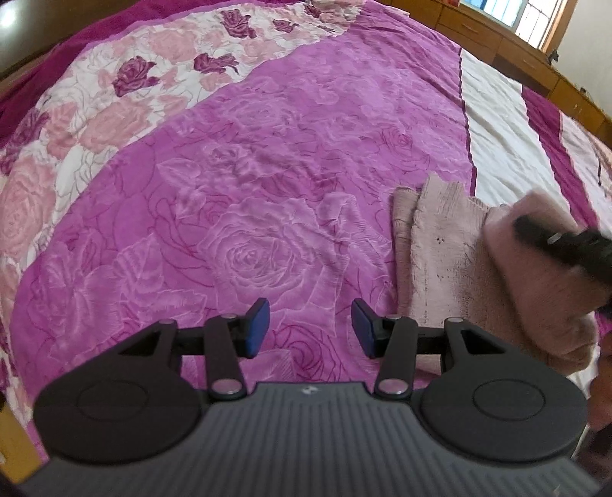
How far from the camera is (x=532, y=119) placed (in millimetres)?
685

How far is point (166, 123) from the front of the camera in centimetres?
29.9

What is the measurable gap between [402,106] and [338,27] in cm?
61.2

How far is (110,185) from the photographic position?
229 millimetres

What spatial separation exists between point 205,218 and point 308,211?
94mm

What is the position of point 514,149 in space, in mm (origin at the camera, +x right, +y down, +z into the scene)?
(458, -191, 495)

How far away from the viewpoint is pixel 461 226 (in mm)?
292

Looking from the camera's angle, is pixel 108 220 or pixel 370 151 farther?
pixel 370 151

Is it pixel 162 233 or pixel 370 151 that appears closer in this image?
pixel 162 233

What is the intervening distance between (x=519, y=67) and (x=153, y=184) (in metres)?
2.64

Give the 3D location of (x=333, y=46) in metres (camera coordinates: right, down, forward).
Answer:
(0.063, -0.501, 0.633)

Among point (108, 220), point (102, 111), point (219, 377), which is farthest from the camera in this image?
point (102, 111)

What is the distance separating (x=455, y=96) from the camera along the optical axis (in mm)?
581

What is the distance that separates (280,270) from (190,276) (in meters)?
0.07

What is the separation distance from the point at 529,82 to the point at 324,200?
2565 millimetres

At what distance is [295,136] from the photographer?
338mm

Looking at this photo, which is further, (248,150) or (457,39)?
(457,39)

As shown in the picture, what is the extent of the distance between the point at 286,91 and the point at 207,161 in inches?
8.43

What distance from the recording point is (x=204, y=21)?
0.48 metres

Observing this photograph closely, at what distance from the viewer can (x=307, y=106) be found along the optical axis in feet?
1.29

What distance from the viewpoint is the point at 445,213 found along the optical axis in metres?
0.30

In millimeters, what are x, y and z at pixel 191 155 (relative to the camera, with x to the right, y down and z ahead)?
(-128, -85, 280)

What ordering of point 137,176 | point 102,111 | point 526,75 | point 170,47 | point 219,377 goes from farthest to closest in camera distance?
point 526,75, point 170,47, point 102,111, point 137,176, point 219,377
